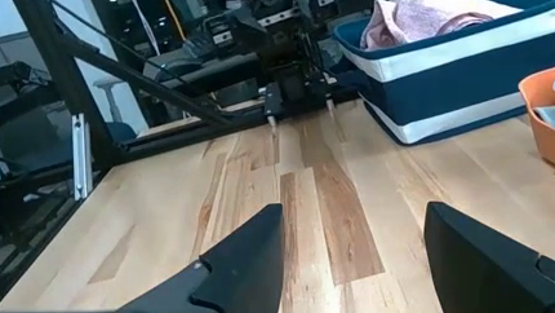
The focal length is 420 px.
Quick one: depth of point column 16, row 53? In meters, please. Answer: Approx. 2.424 meters
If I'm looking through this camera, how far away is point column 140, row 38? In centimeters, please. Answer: Approx. 386.1 centimeters
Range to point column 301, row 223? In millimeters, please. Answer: Approx. 442 millimeters
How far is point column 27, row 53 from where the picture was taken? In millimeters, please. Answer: Approx. 2437 millimeters
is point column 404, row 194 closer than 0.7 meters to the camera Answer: Yes
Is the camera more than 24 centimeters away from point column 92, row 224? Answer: Yes
